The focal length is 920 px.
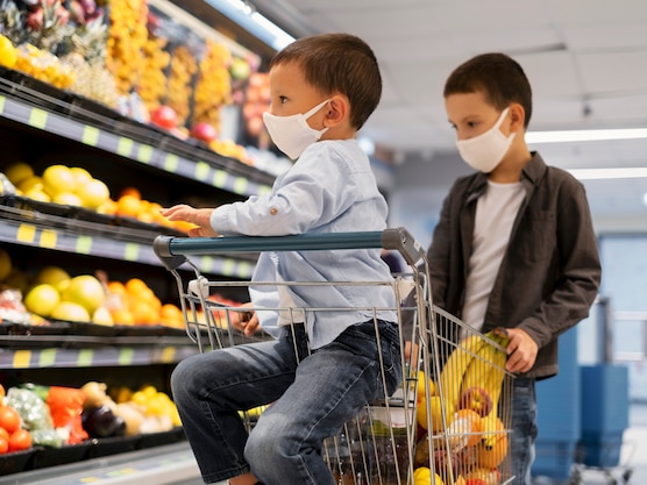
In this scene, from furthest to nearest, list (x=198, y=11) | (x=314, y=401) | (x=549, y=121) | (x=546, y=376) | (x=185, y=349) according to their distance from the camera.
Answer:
(x=549, y=121) > (x=198, y=11) > (x=185, y=349) > (x=546, y=376) > (x=314, y=401)

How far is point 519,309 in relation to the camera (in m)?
2.36

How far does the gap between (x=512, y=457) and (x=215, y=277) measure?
3226 mm

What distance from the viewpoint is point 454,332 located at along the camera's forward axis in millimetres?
2731

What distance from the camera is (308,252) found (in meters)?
1.78

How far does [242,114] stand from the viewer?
5.58 meters

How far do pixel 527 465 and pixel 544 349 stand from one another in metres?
0.30

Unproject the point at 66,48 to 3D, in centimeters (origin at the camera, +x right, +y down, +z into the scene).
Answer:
(-108, -82, 388)

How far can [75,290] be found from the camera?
3900 millimetres

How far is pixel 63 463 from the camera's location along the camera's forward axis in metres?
3.52

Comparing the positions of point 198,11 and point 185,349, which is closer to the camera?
point 185,349

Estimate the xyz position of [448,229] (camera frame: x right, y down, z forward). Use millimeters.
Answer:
(353, -36, 2599)

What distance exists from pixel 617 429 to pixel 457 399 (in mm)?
4124

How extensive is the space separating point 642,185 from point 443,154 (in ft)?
11.8

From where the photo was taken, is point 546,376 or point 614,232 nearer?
point 546,376

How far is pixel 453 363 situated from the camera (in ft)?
6.70

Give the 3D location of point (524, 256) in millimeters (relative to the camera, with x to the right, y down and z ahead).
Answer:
(523, 36, 2397)

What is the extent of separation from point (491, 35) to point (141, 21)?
11.2ft

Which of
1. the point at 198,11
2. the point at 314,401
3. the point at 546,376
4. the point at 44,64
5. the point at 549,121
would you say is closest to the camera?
the point at 314,401

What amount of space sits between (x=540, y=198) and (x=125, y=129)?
2092 mm

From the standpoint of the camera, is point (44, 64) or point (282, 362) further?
point (44, 64)

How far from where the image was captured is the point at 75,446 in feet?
11.6

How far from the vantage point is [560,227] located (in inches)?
94.5
